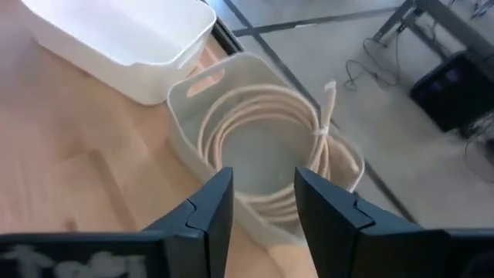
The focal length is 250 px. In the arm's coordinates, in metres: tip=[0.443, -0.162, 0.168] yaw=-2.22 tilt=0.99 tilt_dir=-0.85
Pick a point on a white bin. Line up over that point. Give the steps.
White bin: pixel (133, 41)
Spot straight below the gripper: (205, 252)
Error right in the picture ≈ -0.130 m
Error up in the picture ≈ 0.264 m
Picture right, in the arm's axes = (cos(yaw), sin(yaw)) = (cos(-2.22), sin(-2.22)) = (-0.605, -0.797)
Picture up, in the arm's axes = (-sin(yaw), cos(yaw)) = (0.797, -0.605)
Move = error right × picture right + error up × picture up = -0.130 × (-0.605, -0.797) + 0.264 × (0.797, -0.605) = (0.289, -0.056) m
Goal = tip + move = (0.443, -0.162) + (0.289, -0.056) = (0.732, -0.218) m
Length of the move = √(0.289² + (-0.056)²) = 0.294 m
Lined up to begin with (within 0.02 m)? 0.294 ≥ 0.02, so no
